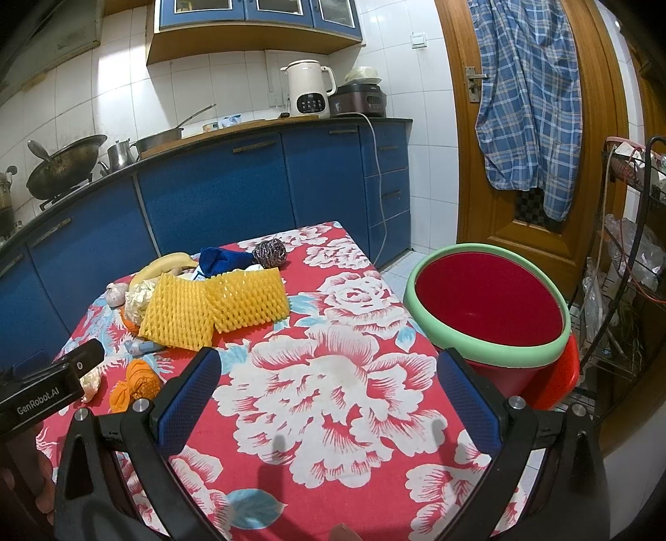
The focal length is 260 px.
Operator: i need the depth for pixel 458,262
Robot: 0.387 m
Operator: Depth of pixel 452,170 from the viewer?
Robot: 1.100 m
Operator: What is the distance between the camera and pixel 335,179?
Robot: 0.936 m
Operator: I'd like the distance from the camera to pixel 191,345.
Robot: 0.222 m
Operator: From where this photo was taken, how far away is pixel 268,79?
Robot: 1.046 m
